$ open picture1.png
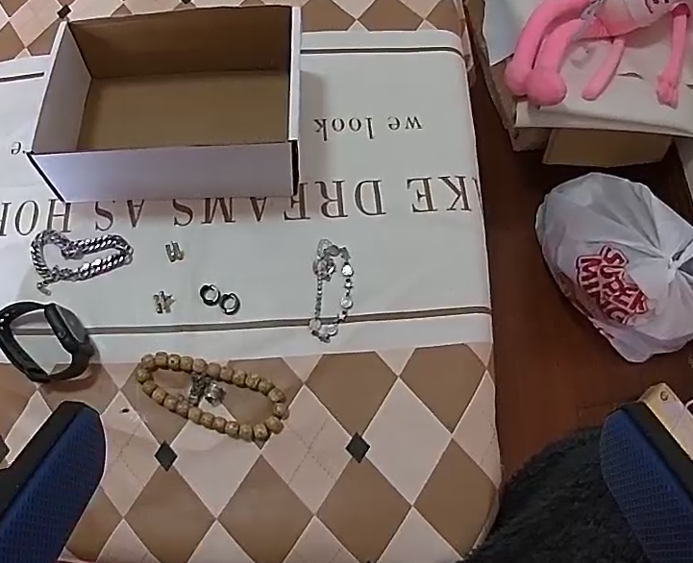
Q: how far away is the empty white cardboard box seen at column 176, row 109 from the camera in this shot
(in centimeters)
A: 43.2 cm
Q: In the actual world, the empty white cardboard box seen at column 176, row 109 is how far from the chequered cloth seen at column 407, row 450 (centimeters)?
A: 30.1 cm
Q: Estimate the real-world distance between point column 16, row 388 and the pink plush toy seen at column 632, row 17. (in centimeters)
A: 92.0 cm
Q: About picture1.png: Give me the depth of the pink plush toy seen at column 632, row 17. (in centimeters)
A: 77.2 cm
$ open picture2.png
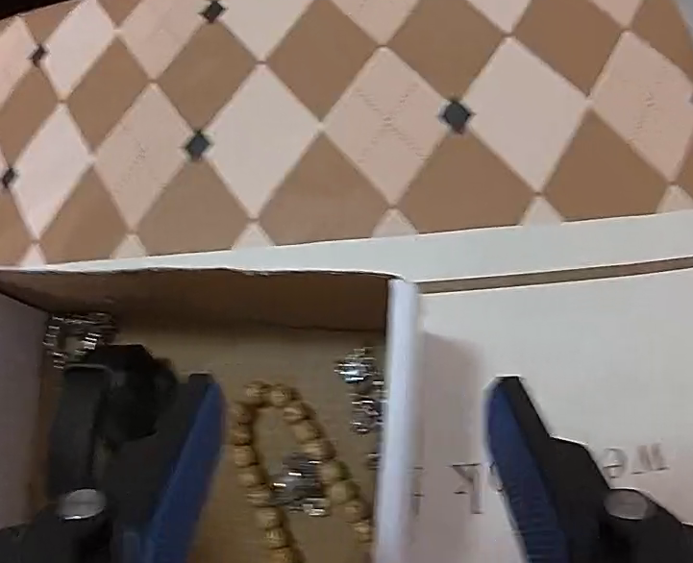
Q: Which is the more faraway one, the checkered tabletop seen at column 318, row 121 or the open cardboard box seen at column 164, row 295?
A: the checkered tabletop
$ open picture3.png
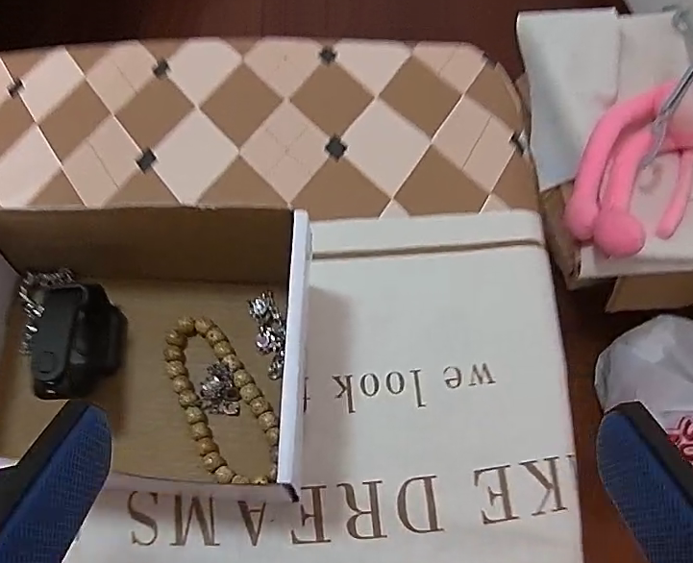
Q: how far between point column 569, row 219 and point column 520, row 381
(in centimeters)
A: 39.4 cm
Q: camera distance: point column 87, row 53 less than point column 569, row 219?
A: yep
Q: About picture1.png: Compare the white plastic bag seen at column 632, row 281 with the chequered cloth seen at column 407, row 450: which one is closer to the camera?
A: the chequered cloth
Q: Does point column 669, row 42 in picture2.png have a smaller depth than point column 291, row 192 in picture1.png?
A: yep
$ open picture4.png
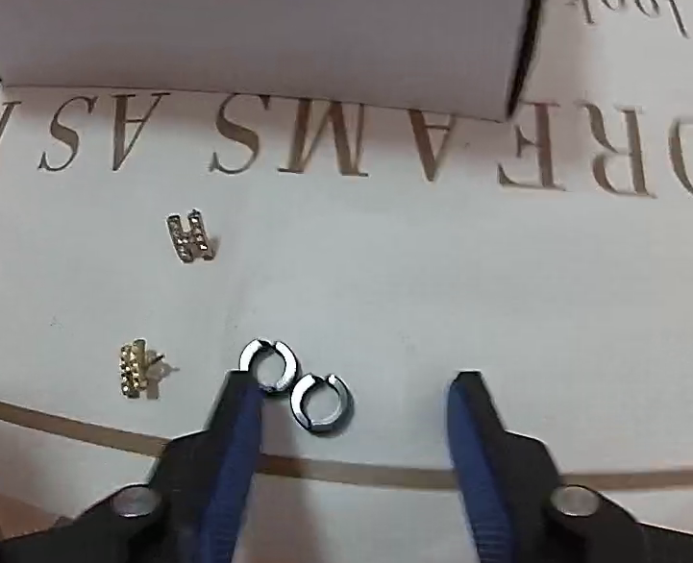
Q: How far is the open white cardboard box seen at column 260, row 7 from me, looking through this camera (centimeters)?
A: 13.0 cm
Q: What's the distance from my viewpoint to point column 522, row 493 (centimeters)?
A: 8.2 cm
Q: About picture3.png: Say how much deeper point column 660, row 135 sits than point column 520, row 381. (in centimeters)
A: 33.4 cm
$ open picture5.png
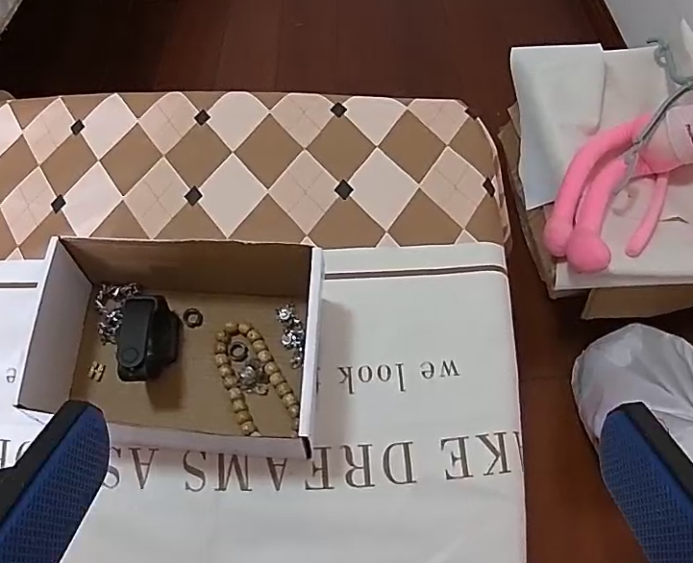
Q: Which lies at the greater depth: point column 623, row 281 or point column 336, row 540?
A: point column 623, row 281
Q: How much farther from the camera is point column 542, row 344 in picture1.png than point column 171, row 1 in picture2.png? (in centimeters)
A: 56.2 cm
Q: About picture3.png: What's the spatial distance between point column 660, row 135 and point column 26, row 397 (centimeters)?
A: 69.6 cm
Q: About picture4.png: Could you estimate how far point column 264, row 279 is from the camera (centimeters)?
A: 14.5 cm
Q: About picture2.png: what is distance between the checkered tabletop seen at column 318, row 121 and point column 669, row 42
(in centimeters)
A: 17.5 cm
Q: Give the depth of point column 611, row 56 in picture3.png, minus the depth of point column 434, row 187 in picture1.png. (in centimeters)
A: 32.0 cm
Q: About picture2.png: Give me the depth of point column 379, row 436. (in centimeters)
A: 21.7 cm
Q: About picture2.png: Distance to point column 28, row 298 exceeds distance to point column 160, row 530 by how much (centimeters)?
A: 15.1 cm
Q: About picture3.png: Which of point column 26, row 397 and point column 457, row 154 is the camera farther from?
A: point column 457, row 154
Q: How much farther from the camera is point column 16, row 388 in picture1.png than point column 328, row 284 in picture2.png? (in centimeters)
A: 18.2 cm
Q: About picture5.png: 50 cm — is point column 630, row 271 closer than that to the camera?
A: nope
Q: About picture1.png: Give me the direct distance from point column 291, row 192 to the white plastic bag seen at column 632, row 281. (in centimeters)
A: 49.8 cm
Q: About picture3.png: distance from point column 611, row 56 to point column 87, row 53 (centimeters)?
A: 69.2 cm
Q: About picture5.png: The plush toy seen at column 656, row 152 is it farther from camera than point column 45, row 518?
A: yep
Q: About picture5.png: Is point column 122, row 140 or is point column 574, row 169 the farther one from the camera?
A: point column 574, row 169
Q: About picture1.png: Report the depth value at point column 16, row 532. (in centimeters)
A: 7.3 cm
